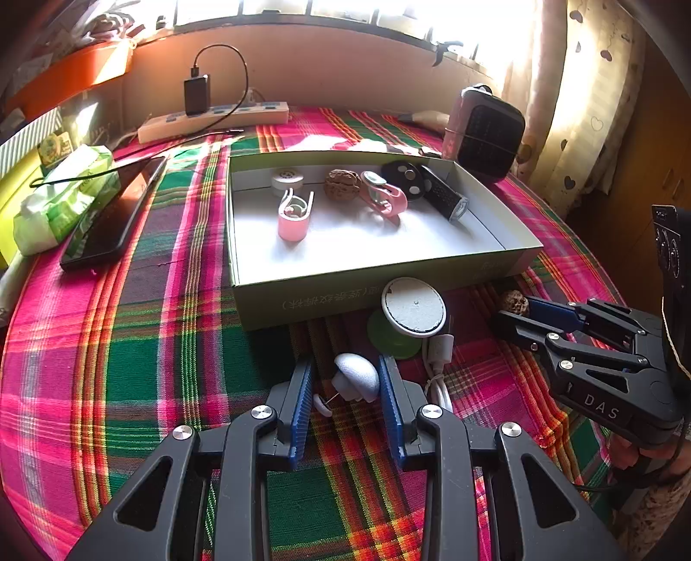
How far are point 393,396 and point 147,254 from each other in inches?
7.26

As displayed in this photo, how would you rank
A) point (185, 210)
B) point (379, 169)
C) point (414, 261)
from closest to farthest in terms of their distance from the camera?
1. point (414, 261)
2. point (185, 210)
3. point (379, 169)

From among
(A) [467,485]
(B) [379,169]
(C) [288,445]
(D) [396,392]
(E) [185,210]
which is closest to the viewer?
(A) [467,485]

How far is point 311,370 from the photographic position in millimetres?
108

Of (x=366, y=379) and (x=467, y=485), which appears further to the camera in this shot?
(x=366, y=379)

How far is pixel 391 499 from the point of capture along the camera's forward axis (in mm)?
93

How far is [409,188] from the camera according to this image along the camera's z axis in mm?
236

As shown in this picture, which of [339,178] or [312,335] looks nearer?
[312,335]

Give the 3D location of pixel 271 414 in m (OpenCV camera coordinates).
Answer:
(-0.024, 0.038, 0.077)

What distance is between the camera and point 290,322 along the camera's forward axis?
0.447ft

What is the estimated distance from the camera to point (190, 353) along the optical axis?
0.12 meters

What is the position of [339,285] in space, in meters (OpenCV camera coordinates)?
(-0.003, -0.004, 0.125)

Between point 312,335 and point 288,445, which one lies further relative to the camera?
point 312,335

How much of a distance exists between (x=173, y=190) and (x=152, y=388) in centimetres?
18.9

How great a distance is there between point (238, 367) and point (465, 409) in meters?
0.12

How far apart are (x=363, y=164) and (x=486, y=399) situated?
0.727ft

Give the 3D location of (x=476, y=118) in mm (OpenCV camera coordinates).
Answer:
(170, -226, 260)

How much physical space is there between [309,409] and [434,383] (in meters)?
0.07

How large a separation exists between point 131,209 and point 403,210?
9.41 inches

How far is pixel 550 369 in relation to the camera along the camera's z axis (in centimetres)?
10.2

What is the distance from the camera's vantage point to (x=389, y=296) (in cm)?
12.5

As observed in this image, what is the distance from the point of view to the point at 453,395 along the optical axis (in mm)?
130

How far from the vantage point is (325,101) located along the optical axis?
18.33 inches
